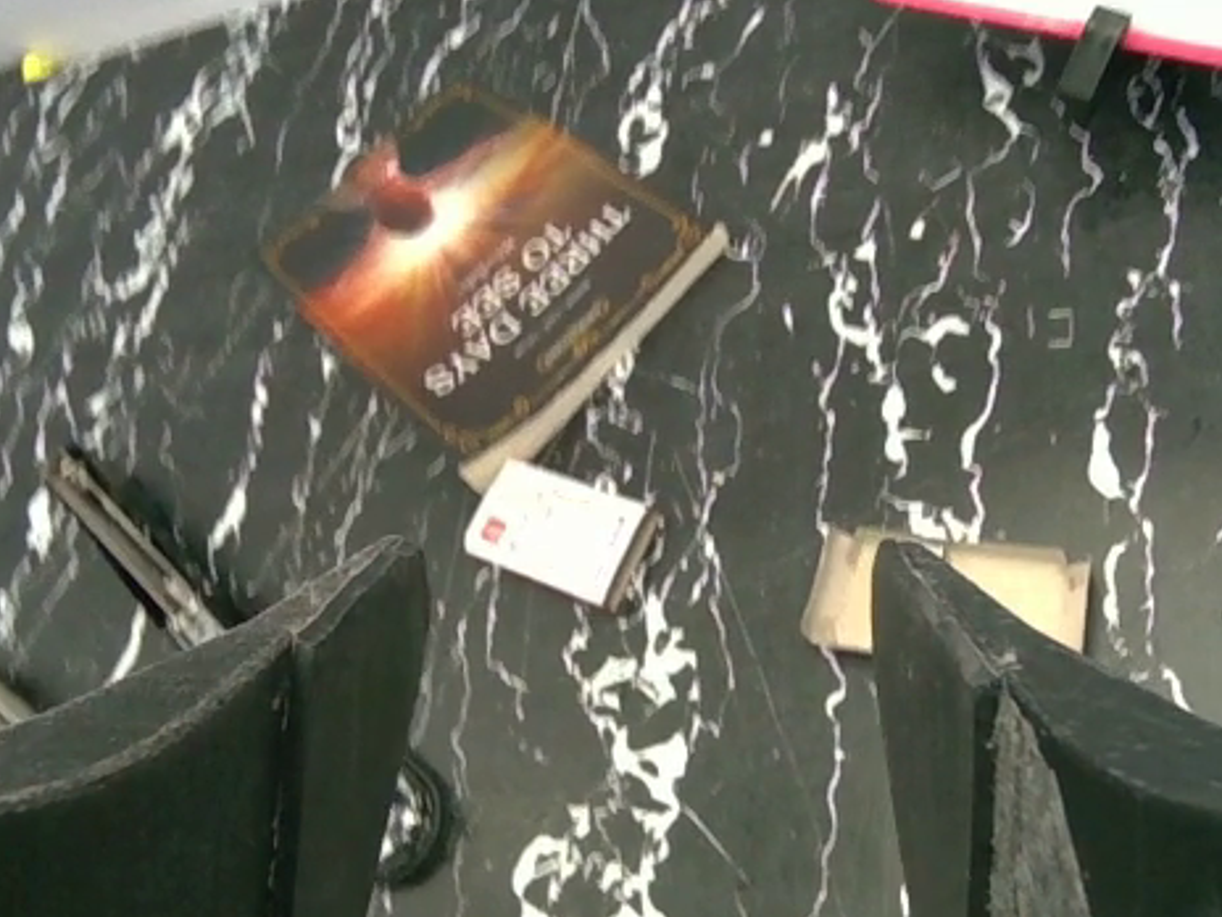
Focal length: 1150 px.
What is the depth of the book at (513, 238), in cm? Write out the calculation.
Physical size ≈ 13.9 cm
Edge pixels: (375, 377), (597, 156)
Size in pixels = √((597 − 375)² + (377 − 156)²) = 313 px
Distance from the camera = focal length × physical size ÷ size in pixels = 1150 × 13.9 ÷ 313 = 51.1 cm
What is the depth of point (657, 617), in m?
0.403
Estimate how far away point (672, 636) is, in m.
0.397
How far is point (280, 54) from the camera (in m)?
0.678
